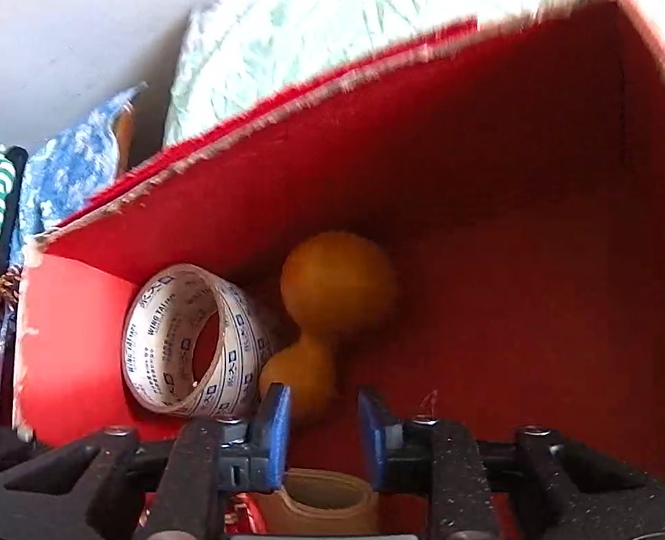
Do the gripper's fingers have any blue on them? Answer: Yes, the inner sides of the fingertips are blue.
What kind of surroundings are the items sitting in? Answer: They are inside an open box with red walls and a red bottom.
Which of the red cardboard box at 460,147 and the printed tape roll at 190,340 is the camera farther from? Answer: The printed tape roll
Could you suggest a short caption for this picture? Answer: Gripper reaching into a box
